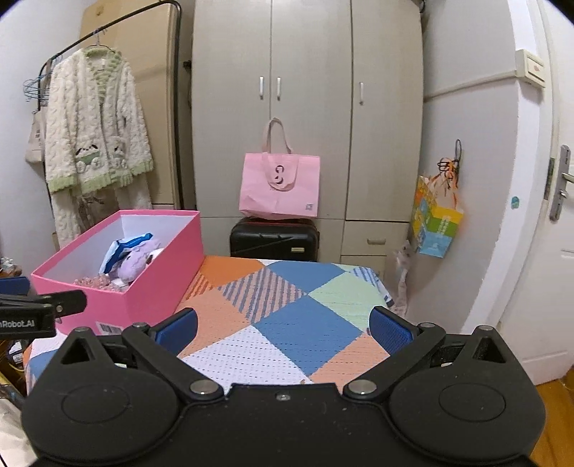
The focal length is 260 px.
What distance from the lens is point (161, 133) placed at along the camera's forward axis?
117.8cm

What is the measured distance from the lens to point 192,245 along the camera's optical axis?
487 millimetres

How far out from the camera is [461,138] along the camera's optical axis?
2.471 ft

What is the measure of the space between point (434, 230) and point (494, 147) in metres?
0.361

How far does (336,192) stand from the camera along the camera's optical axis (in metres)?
1.193

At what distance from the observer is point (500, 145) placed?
0.525m

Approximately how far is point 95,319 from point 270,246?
0.809 metres

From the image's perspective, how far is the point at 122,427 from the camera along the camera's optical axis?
3.7 centimetres

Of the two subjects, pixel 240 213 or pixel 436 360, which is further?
pixel 240 213

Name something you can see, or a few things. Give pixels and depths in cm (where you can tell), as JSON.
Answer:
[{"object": "pink tote", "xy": [280, 187], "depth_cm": 106.5}, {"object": "door", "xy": [553, 216]}, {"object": "purple plush", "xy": [138, 264]}, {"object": "wardrobe", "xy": [309, 108], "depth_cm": 103.0}, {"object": "cloth", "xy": [287, 305], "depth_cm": 43.5}, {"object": "black suitcase", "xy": [274, 239], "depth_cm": 104.9}]

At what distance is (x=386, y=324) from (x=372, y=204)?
1197 millimetres

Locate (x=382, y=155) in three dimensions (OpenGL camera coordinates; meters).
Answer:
(0.456, 0.427, -1.110)

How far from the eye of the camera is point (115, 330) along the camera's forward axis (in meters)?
0.286

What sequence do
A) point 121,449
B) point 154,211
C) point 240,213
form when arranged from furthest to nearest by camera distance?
point 240,213, point 154,211, point 121,449

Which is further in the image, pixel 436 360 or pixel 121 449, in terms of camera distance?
pixel 436 360

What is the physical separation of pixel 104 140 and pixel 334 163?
1.031 metres

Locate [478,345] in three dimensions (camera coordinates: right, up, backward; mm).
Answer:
(64, -31, -66)

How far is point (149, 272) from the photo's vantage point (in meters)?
0.319
